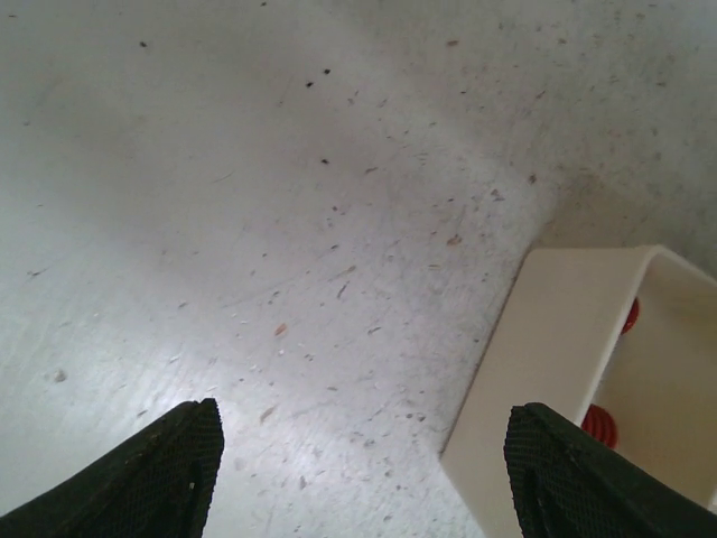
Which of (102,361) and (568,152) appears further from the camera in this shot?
(568,152)

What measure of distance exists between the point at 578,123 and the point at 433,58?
9.2 cm

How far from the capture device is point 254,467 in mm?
201

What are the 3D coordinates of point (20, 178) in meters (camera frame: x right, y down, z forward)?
(-0.122, -0.034, 0.152)

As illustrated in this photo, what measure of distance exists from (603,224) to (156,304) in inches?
9.29

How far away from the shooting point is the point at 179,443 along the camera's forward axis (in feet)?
0.245

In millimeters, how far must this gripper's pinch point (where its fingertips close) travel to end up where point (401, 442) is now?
142

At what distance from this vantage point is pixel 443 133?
8.04 inches

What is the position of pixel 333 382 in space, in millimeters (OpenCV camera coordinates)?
(-15, 51, 206)

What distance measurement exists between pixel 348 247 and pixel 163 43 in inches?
4.18

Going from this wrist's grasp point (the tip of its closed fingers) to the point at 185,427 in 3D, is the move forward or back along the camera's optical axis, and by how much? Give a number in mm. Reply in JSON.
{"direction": "back", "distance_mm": 19}

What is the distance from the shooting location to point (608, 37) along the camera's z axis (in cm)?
22.9

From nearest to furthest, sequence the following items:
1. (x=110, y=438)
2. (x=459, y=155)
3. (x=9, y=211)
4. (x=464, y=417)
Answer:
(x=9, y=211), (x=110, y=438), (x=459, y=155), (x=464, y=417)

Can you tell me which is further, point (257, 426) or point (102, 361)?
point (257, 426)

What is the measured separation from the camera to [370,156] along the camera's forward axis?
194 mm

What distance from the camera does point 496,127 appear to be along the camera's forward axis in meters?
0.214

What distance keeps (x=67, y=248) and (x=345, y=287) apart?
0.110 meters

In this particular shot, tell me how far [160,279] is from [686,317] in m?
0.259

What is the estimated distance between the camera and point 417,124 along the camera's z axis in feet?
0.652

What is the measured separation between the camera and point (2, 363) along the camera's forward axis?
0.534ft

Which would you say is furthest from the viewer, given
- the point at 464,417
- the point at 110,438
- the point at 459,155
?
the point at 464,417

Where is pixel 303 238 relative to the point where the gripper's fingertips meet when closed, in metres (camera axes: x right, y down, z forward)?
(-0.028, -0.049, 0.094)

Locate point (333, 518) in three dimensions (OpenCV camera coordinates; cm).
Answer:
(-1.7, 12.5, 22.2)

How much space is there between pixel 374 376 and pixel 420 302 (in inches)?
1.67

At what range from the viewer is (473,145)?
211 mm

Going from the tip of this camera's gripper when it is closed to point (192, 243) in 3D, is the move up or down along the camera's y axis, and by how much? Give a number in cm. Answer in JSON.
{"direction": "up", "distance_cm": 4.6}
